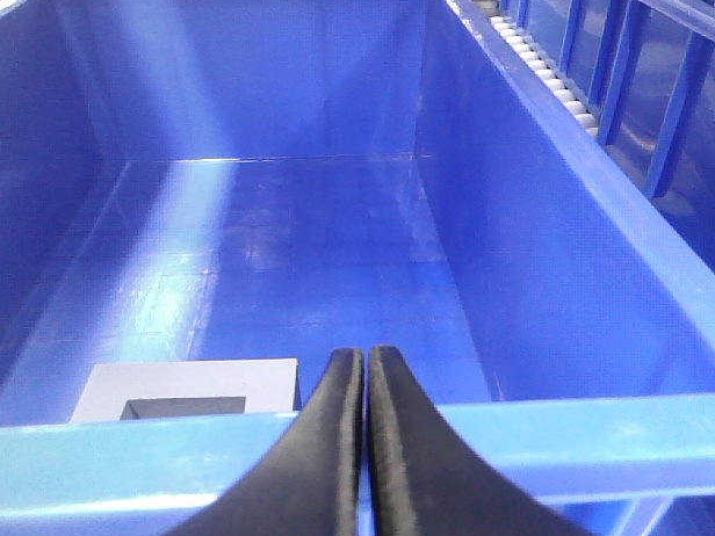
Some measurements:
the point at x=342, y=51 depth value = 51.3cm
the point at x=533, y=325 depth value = 27.4cm
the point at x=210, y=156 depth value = 57.1cm
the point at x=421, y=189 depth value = 52.3cm
